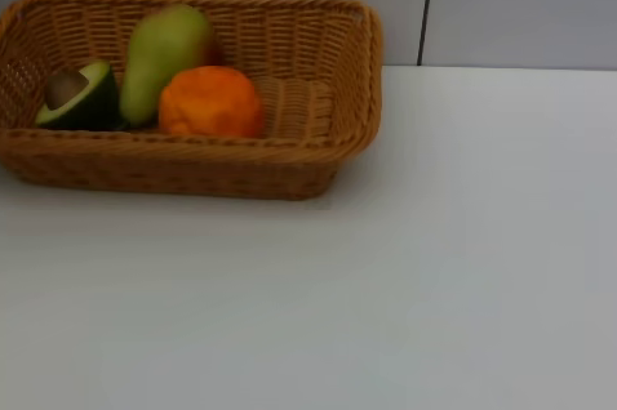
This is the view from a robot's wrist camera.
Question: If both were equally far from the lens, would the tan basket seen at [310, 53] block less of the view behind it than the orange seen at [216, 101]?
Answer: No

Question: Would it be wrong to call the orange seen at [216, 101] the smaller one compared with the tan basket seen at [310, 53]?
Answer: No

